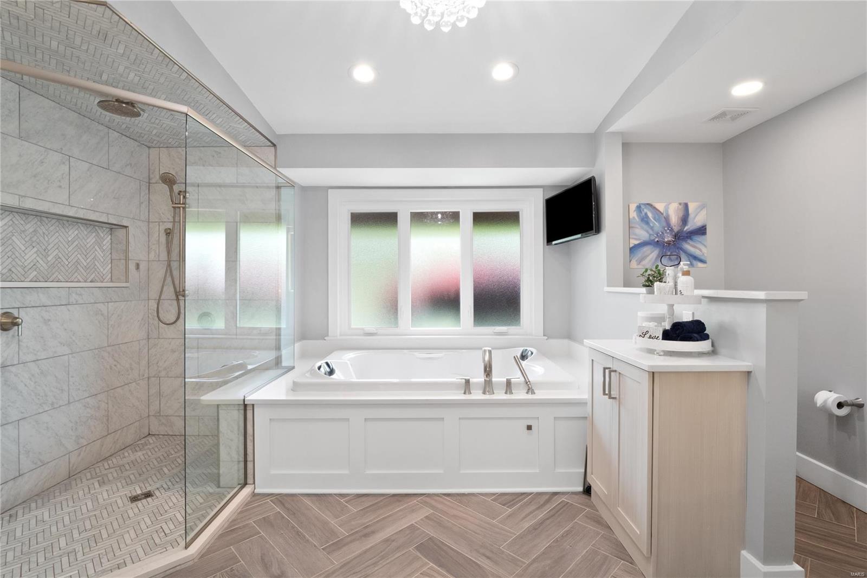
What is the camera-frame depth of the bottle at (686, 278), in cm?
176.8
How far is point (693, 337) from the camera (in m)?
1.749
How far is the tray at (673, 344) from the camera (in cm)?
183.3
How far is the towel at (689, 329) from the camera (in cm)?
177.2
